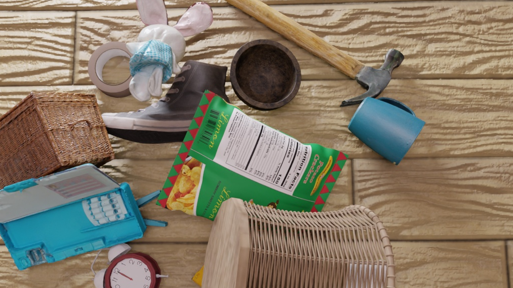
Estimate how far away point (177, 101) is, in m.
0.73
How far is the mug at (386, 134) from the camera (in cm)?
77.6
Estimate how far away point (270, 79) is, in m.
0.77
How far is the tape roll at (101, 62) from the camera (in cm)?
81.8
